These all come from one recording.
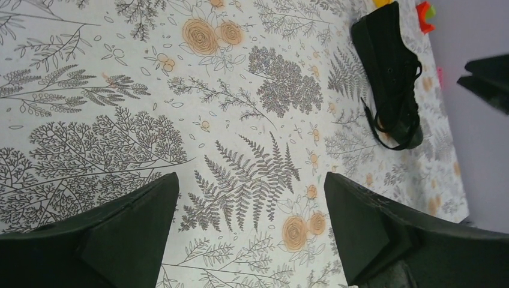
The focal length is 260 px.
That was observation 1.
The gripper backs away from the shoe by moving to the left.
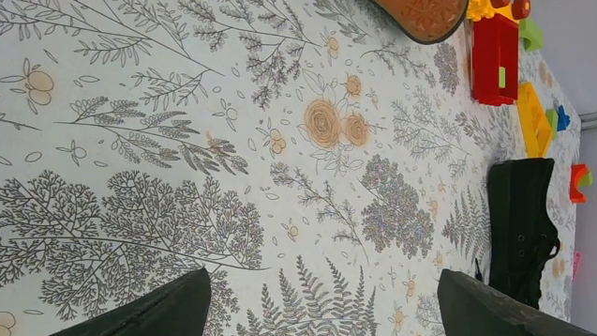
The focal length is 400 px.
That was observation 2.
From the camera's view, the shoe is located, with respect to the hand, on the right.
